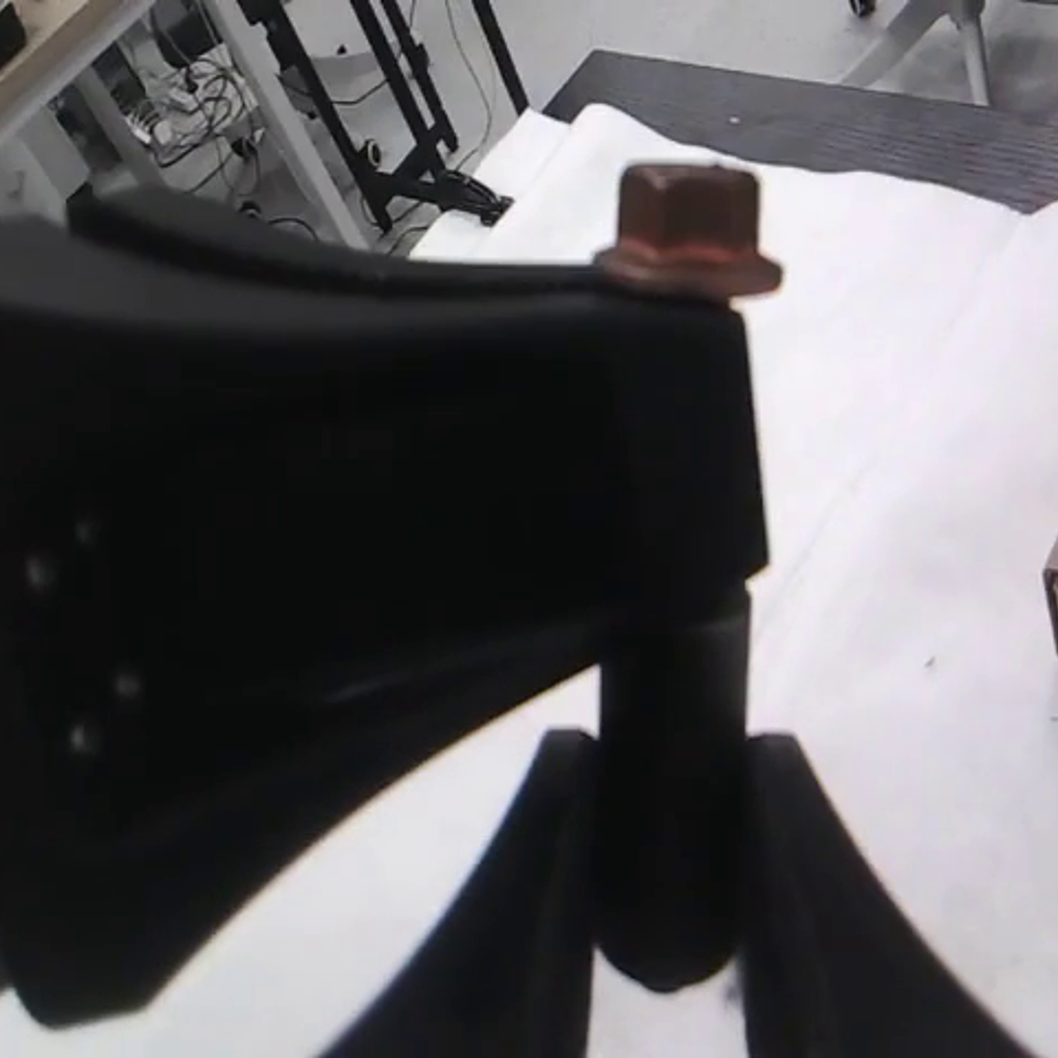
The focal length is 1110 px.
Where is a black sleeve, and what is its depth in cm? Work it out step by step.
Position in the image: (677, 814)
Opposite edges: (663, 990), (682, 629)
Apparent size = sqrt((682 - 663)^2 + (990 - 629)^2) = 361 px
Physical size ≈ 3.8 cm
Distance from the camera = focal length * physical size / apparent size = 1110 * 3.8 / 361 = 11.7 cm
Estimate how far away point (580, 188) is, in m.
0.673
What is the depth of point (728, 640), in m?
0.118
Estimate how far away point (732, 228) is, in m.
0.113
